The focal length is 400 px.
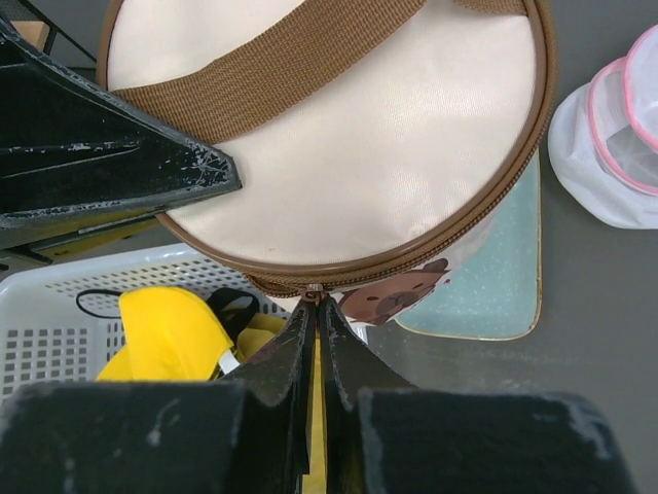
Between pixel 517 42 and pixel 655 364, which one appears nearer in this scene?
pixel 517 42

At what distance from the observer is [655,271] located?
359mm

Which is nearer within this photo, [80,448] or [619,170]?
[80,448]

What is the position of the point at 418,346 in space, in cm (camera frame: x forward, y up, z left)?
(38.9, -9.3, -8.7)

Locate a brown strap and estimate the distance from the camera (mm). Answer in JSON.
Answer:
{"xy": [267, 77], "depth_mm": 142}

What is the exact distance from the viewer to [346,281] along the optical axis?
5.42 inches

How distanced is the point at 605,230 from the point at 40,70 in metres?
0.431

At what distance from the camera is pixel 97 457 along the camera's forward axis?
0.030 meters

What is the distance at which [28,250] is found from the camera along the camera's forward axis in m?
0.143

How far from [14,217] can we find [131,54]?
73mm

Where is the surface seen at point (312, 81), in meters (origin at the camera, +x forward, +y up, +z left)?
(0.140, 0.059, 0.006)

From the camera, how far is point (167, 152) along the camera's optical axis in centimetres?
14.1

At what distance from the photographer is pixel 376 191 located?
136 mm

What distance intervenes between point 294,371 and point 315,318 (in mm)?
39

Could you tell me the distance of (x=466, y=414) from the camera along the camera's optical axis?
32 millimetres

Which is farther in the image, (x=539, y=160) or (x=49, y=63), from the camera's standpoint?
(x=539, y=160)

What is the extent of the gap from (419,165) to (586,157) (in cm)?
28.5

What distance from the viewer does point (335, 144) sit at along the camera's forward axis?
14.1 cm
